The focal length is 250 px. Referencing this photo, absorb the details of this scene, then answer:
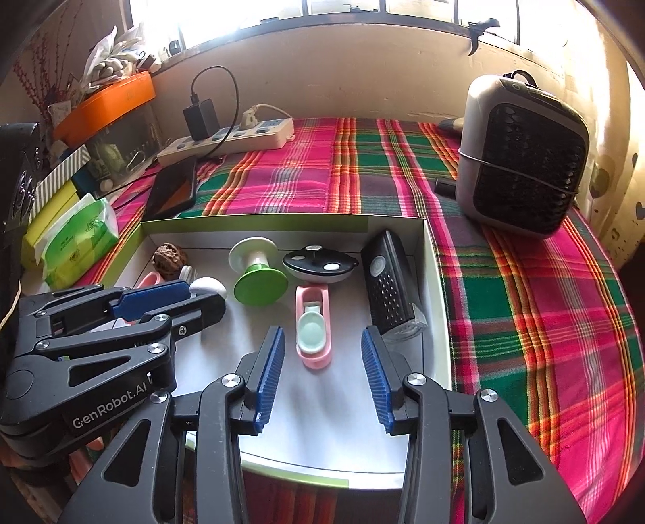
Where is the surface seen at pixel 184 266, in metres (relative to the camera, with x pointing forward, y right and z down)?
(0.169, -0.104, -0.003)

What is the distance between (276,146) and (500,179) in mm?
288

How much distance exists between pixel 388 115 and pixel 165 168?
418mm

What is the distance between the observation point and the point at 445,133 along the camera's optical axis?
1.097 feet

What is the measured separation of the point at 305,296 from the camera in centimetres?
13.7

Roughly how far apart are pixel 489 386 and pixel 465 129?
0.184m

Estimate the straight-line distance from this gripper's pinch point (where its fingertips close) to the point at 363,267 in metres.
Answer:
0.054

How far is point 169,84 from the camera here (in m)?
0.362

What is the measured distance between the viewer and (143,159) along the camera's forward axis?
0.419 metres

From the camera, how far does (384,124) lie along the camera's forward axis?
0.363 m

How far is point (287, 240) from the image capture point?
0.177 m

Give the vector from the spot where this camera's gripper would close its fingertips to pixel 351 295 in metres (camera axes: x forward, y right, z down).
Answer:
(0.027, 0.018, -0.021)

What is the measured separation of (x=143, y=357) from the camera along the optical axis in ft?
0.223

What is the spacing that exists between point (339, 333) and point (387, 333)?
0.030m

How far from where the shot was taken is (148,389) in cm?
6.5

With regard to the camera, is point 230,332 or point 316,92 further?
point 316,92

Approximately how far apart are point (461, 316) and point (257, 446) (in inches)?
5.64

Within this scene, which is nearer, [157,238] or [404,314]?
[404,314]

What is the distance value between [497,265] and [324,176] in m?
0.192

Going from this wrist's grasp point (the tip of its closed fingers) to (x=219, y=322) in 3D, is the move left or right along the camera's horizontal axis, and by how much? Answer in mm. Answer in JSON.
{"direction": "left", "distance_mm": 68}

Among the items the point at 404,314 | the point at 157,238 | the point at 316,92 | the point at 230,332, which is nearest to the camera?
the point at 404,314

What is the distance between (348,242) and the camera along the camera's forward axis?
0.557 feet

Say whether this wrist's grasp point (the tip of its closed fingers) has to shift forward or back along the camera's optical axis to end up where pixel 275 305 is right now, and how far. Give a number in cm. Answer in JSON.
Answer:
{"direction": "forward", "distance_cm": 2.8}

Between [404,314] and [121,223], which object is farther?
[121,223]

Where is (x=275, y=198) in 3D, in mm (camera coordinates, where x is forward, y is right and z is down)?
(232, -45, -70)

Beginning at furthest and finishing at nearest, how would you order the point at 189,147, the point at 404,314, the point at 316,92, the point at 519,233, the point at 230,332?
the point at 316,92 → the point at 189,147 → the point at 519,233 → the point at 230,332 → the point at 404,314

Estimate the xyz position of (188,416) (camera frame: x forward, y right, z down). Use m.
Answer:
(0.062, -0.043, 0.047)
